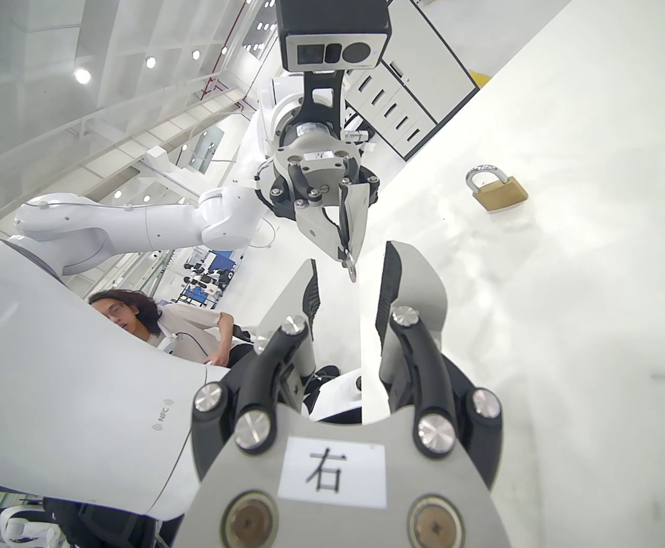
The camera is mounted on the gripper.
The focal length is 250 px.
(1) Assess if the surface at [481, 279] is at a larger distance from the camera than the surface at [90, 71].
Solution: no
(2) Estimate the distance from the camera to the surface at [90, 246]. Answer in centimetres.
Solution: 43.5
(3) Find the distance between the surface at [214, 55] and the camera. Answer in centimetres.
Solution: 493.2
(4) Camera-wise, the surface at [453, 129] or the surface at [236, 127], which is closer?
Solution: surface at [453, 129]
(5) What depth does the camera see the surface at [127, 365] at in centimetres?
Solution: 33.4
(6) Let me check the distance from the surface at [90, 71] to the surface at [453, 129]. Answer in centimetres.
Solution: 477.2
